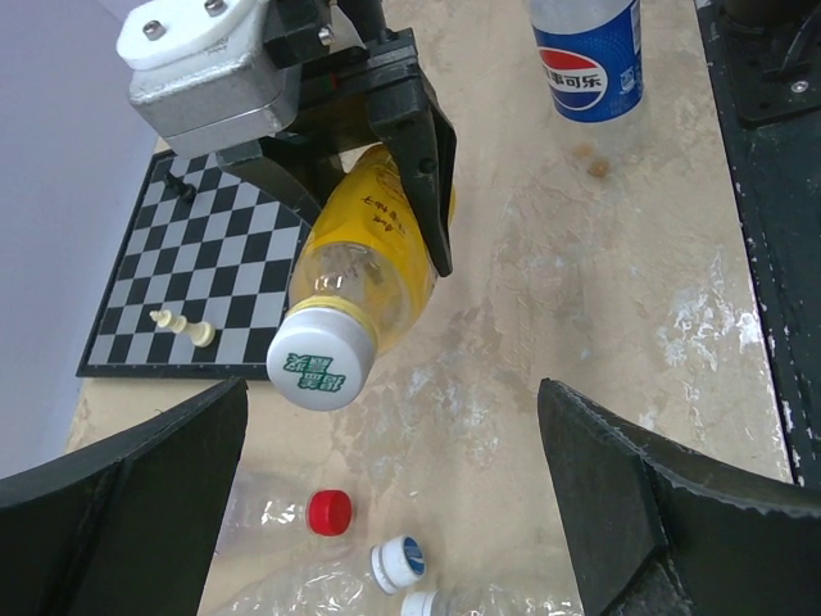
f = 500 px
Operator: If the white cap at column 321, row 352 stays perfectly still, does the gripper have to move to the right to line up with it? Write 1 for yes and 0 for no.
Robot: 0
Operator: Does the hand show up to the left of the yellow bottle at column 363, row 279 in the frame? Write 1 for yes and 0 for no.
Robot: 0
